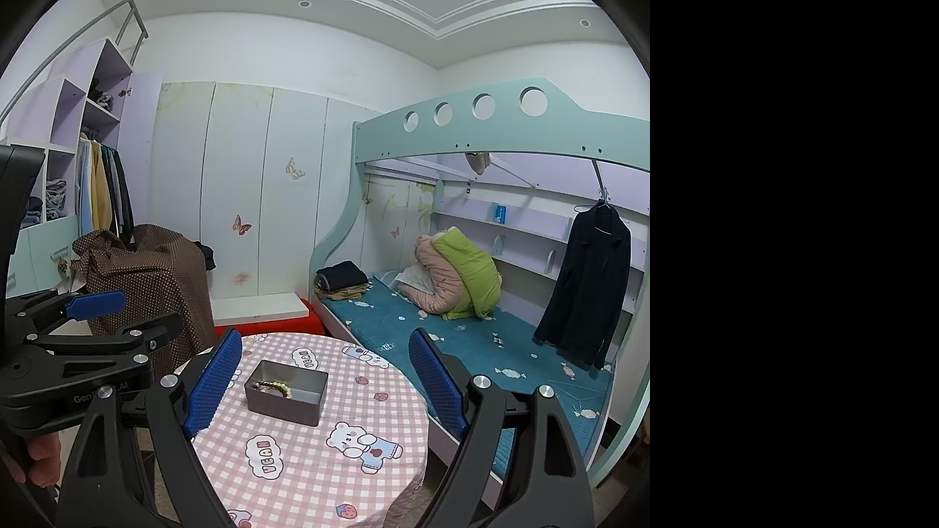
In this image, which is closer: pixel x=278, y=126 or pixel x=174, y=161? pixel x=174, y=161
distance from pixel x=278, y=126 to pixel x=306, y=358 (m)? 1.45
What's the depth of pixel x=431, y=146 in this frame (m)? 1.02
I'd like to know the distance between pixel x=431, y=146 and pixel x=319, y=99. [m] 0.94
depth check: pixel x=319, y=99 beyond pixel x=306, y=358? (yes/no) Yes
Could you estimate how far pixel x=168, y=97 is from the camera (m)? 1.10
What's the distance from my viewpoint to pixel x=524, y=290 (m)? 1.36
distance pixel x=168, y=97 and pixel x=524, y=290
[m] 2.73
